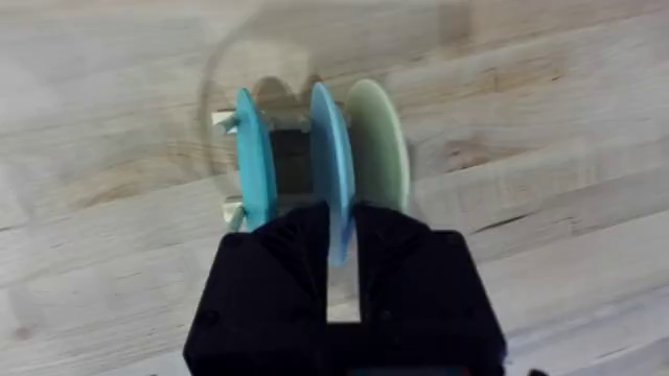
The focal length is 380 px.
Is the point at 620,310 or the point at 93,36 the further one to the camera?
the point at 620,310

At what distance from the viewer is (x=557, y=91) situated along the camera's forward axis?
324 millimetres

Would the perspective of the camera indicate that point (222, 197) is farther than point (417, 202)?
No

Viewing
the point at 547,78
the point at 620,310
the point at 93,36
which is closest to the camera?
the point at 93,36

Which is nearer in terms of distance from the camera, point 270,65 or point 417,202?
point 270,65

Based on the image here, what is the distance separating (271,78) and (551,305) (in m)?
0.33

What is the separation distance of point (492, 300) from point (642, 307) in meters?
0.16

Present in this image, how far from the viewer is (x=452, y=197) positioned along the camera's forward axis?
1.087 feet

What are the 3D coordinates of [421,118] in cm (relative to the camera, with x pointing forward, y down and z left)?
(31.2, -5.2, -6.7)

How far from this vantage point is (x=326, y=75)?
0.29 m

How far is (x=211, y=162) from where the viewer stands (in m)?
0.30

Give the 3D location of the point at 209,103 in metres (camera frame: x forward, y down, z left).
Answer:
(0.287, -0.059, 0.097)

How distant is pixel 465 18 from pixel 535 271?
0.24m

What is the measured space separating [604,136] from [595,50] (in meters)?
0.07

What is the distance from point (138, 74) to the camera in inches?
10.84

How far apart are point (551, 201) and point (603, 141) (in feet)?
0.23

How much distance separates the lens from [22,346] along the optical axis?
0.30 metres

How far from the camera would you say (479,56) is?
12.13 inches

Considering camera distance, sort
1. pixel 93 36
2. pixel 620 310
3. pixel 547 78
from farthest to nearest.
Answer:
pixel 620 310 > pixel 547 78 > pixel 93 36

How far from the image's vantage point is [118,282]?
0.30 meters

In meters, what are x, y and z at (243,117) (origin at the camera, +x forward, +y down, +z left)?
(0.225, -0.038, 0.057)

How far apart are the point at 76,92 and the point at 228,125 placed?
11.0 centimetres

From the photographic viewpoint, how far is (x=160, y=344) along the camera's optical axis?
32.1 centimetres
